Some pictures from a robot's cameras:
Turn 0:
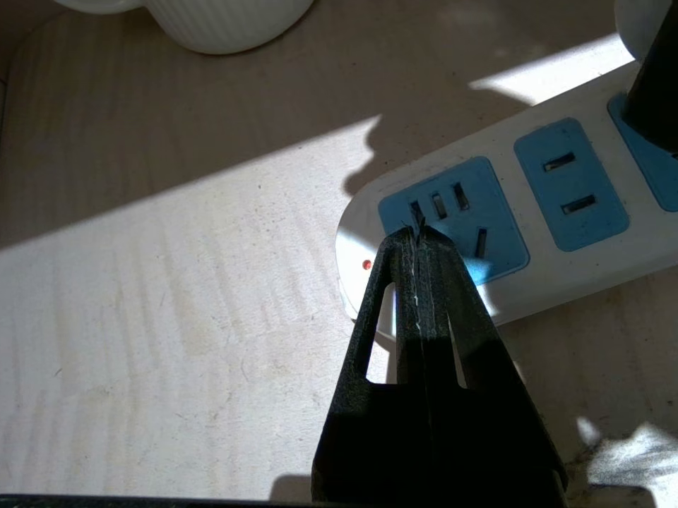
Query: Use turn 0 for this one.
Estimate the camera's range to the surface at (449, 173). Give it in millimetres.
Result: 126
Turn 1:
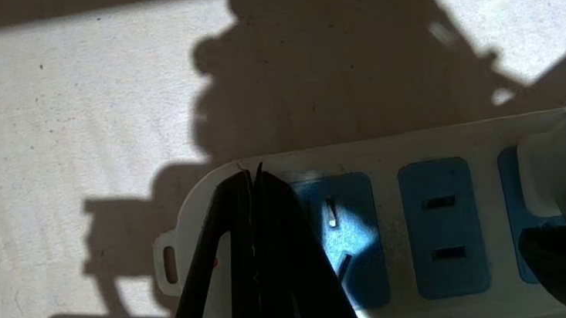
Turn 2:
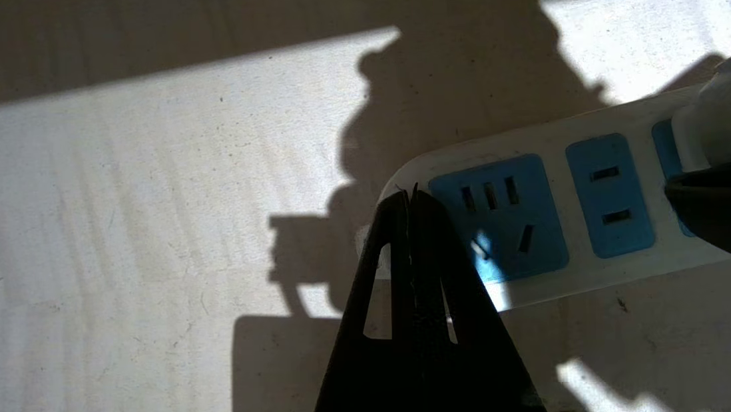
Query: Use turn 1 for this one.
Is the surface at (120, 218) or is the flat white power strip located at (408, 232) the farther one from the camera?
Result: surface at (120, 218)
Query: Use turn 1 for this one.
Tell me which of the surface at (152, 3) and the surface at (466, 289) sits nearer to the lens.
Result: surface at (466, 289)
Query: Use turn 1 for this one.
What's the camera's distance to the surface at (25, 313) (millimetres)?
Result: 146
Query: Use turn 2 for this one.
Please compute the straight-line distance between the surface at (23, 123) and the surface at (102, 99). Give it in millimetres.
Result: 33
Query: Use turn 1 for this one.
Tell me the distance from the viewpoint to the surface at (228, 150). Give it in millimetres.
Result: 161
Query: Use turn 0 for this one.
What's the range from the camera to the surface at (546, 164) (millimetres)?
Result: 118
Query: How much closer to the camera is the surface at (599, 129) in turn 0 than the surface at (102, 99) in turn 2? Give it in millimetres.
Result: 56
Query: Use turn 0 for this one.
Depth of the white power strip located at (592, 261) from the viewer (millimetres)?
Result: 110
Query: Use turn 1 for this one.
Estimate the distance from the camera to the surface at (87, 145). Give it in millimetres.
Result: 156
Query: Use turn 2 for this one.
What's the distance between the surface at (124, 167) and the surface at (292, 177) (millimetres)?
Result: 65
